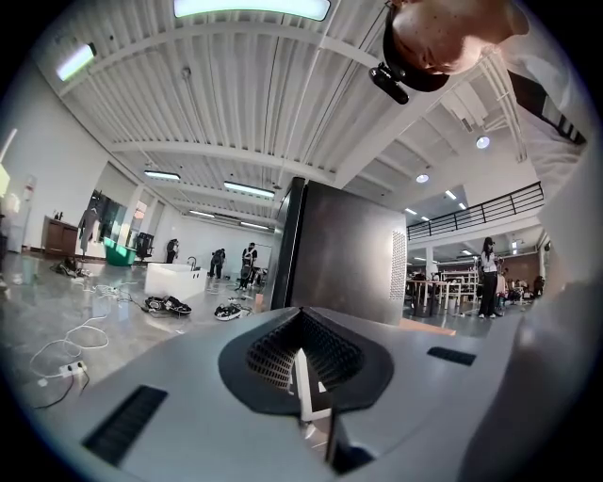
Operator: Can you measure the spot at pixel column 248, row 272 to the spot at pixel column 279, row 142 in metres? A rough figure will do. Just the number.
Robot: 3.9
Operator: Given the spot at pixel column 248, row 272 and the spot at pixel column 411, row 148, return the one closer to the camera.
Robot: spot at pixel column 411, row 148
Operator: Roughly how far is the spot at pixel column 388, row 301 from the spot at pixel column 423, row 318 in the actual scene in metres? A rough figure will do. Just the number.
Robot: 3.5
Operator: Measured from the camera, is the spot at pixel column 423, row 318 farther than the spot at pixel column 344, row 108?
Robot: yes
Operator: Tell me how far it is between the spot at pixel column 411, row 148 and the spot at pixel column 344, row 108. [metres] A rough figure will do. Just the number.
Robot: 2.2
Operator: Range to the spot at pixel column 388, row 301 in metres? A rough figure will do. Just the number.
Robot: 0.4
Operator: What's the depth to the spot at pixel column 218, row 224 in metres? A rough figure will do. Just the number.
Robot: 4.7
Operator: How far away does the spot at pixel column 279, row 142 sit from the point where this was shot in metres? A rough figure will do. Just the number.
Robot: 2.1
